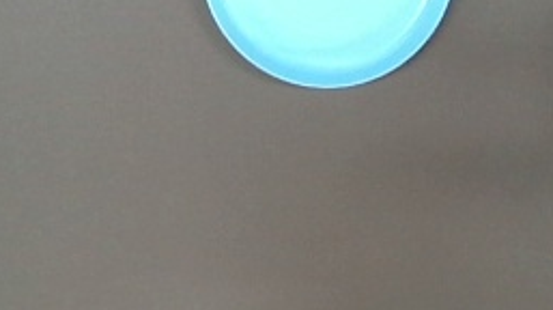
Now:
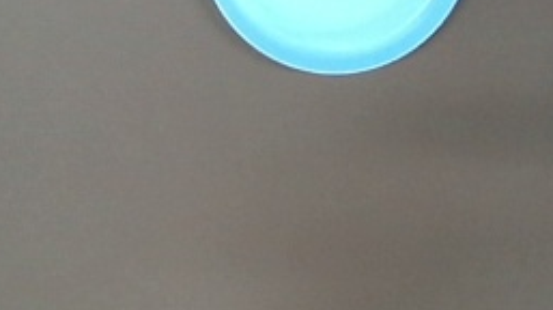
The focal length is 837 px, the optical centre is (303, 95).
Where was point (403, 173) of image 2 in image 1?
[395, 184]
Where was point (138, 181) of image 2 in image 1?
[142, 194]
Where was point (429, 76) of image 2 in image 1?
[417, 90]
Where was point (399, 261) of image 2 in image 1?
[392, 270]
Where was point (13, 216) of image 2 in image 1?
[23, 229]
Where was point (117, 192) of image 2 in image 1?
[122, 205]
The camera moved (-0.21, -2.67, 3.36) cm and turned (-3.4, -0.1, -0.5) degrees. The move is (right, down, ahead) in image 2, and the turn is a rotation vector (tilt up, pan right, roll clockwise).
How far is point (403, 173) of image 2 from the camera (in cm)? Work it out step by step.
Same point in image 1: (395, 184)
Lens distortion: small
Corrected for the turn = (395, 184) rotated by (3.4, 0.1, 0.5) degrees = (395, 135)
Shift in y = 135 - 173 = -38 px
Pixels from centre = 135 - 95 = 40 px
Depth = (focal length · move down - pixels from centre · move ahead) / shift = (837 · (-2.67) - 40 · 3.36) / (-38) = (-2234.79 - 134.4) / (-38) = -2369.19 / (-38) = 62.3 cm
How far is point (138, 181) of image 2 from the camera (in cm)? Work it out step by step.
Same point in image 1: (142, 194)
Lens distortion: small
Corrected for the turn = (142, 194) rotated by (3.4, 0.1, 0.5) degrees = (144, 143)
Shift in y = 143 - 181 = -38 px
Pixels from centre = 143 - 95 = 48 px
Depth = (focal length · move down - pixels from centre · move ahead) / shift = (837 · (-2.67) - 48 · 3.36) / (-38) = (-2234.79 - 161.28) / (-38) = -2396.07 / (-38) = 63.1 cm
